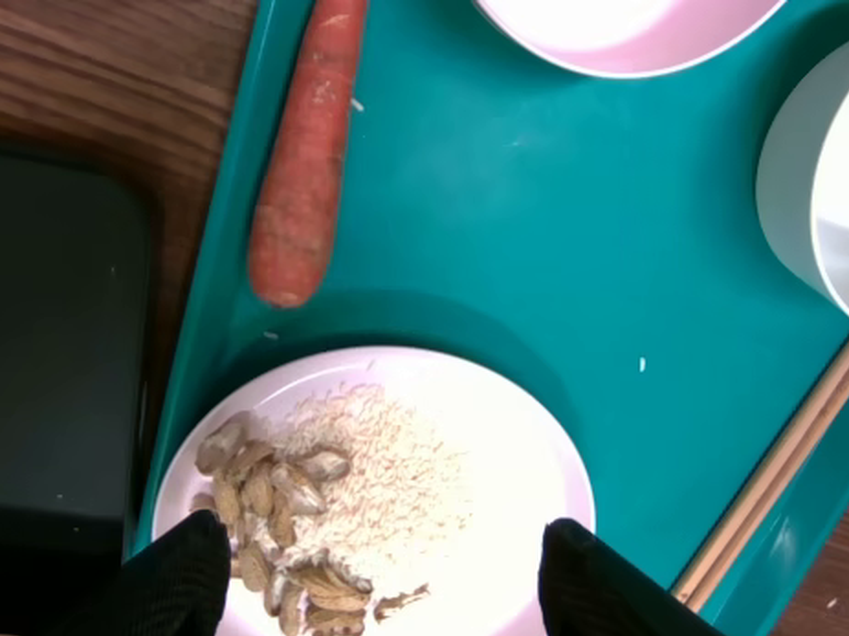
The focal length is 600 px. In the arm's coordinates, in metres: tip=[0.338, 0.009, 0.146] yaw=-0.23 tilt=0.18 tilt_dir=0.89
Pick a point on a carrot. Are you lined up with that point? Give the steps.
Carrot: pixel (294, 231)
Going straight down, the gripper lands at: (355, 307)
Gap right in the picture ≈ -0.021 m
Gap up in the picture ≈ 0.033 m
Picture right, in the arm's axes = (cos(yaw), sin(yaw)) = (cos(-0.23), sin(-0.23)) = (0.974, -0.228)
Picture up, in the arm's axes = (-sin(yaw), cos(yaw)) = (0.228, 0.974)
Move = gap right · picture right + gap up · picture up = -0.021 · (0.974, -0.228) + 0.033 · (0.228, 0.974) = (-0.013, 0.037) m
Target = tip + move = (0.338, 0.009) + (-0.013, 0.037) = (0.325, 0.046) m
Length of the move = √((-0.013)² + 0.037²) = 0.039 m
Lined up (within 0.02 m)? 0.039 ≥ 0.02, so no
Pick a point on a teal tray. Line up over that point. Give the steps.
Teal tray: pixel (554, 255)
Going straight down, the gripper lands at: (355, 307)
Gap right in the picture ≈ 0.079 m
Gap up in the picture ≈ 0.021 m
Picture right, in the arm's axes = (cos(yaw), sin(yaw)) = (cos(-0.23), sin(-0.23)) = (0.974, -0.228)
Picture up, in the arm's axes = (-sin(yaw), cos(yaw)) = (0.228, 0.974)
Move = gap right · picture right + gap up · picture up = 0.079 · (0.974, -0.228) + 0.021 · (0.228, 0.974) = (0.082, 0.002) m
Target = tip + move = (0.338, 0.009) + (0.082, 0.002) = (0.420, 0.011) m
Length of the move = √(0.082² + 0.002²) = 0.082 m
Lined up to begin with (within 0.02 m)? 0.082 ≥ 0.02, so no
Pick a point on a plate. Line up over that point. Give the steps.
Plate: pixel (477, 620)
Going straight down, the gripper lands at: (355, 307)
Gap right in the picture ≈ 0.057 m
Gap up in the picture ≈ -0.155 m
Picture right, in the arm's axes = (cos(yaw), sin(yaw)) = (cos(-0.23), sin(-0.23)) = (0.974, -0.228)
Picture up, in the arm's axes = (-sin(yaw), cos(yaw)) = (0.228, 0.974)
Move = gap right · picture right + gap up · picture up = 0.057 · (0.974, -0.228) + (-0.155) · (0.228, 0.974) = (0.020, -0.164) m
Target = tip + move = (0.338, 0.009) + (0.020, -0.164) = (0.358, -0.155) m
Length of the move = √(0.020² + (-0.164)²) = 0.165 m
Lined up to begin with (within 0.02 m)? 0.165 ≥ 0.02, so no
